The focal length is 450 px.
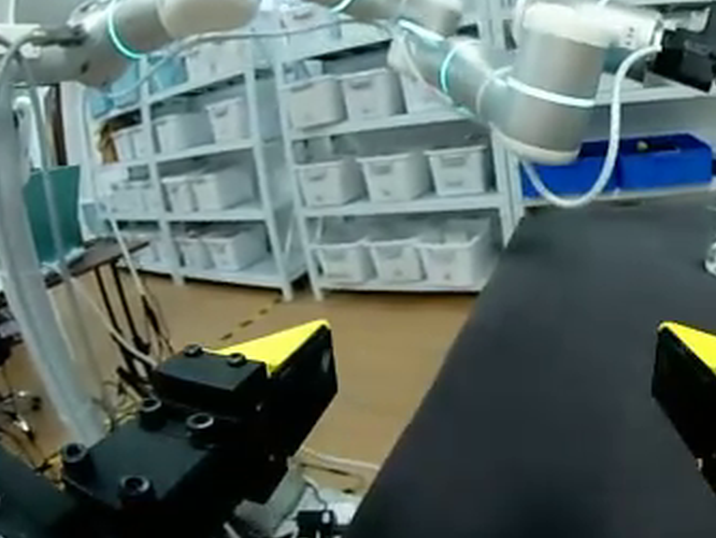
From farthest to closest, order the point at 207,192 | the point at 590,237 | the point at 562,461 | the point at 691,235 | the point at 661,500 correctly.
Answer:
the point at 207,192, the point at 590,237, the point at 691,235, the point at 562,461, the point at 661,500

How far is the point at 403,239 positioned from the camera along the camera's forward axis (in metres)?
2.278

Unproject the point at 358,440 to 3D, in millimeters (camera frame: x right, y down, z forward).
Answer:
(-32, 572, 1457)

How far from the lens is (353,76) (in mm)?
2097

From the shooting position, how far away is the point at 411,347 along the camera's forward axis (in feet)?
6.432

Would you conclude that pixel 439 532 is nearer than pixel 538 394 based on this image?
Yes

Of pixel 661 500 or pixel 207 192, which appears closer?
pixel 661 500

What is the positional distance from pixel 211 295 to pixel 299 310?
0.823m

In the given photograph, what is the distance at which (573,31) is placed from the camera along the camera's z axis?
0.406m

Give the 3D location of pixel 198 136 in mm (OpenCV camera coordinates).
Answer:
(-1168, -846, 2997)

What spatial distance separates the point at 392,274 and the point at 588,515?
7.023 ft

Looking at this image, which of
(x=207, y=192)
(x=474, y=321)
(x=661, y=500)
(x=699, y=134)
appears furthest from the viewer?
(x=207, y=192)

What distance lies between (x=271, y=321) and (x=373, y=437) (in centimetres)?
117.9

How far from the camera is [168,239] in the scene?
10.723 feet

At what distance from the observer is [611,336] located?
0.361m

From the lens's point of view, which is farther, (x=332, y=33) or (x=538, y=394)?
(x=332, y=33)

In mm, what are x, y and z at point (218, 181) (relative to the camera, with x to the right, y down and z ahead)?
(-939, -515, 2866)

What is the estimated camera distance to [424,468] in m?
0.282

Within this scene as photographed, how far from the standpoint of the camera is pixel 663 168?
1.489 m

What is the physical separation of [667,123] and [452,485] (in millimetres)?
2395

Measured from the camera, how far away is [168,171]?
3396 millimetres

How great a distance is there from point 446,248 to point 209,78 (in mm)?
1803

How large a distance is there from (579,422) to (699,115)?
7.694 feet
